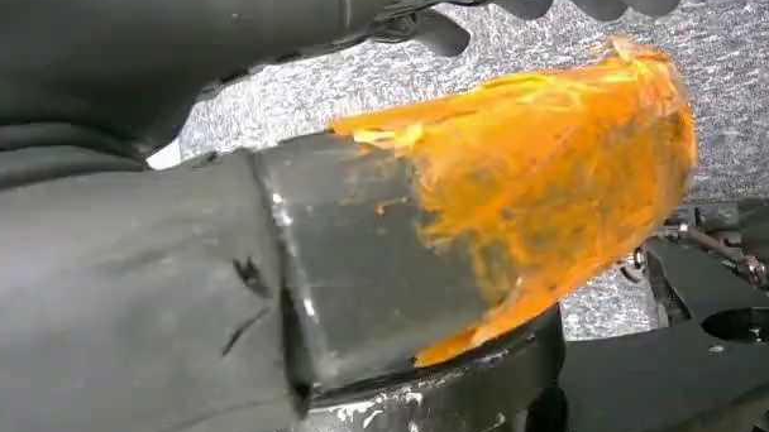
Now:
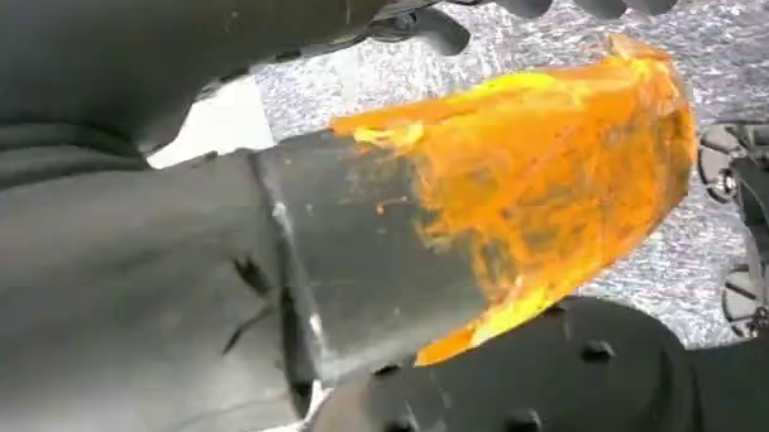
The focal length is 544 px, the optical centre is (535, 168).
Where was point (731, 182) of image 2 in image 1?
[641, 257]
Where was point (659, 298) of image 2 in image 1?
hidden
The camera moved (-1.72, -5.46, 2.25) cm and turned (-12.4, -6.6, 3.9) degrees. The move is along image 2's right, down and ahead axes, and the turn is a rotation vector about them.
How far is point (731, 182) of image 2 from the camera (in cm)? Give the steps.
Same point in image 1: (641, 257)
Lens distortion: small
With the camera's turn undone = (641, 257) rotated by (12.4, 6.6, -3.9) degrees = (708, 130)
Parallax in y = 130 − 182 = -52 px
Pixels from centre = 130 − 168 = -38 px
Depth = (focal length × move down − pixels from centre × move ahead) ÷ parallax = (544 × (-5.46) − (-38) × 2.25) ÷ (-52) = (-2970.24 − (-85.5)) ÷ (-52) = -2884.74 ÷ (-52) = 55.5 cm
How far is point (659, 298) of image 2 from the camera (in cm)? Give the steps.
Same point in image 1: hidden, so can't triangulate
Estimated depth ≈ 74.0 cm
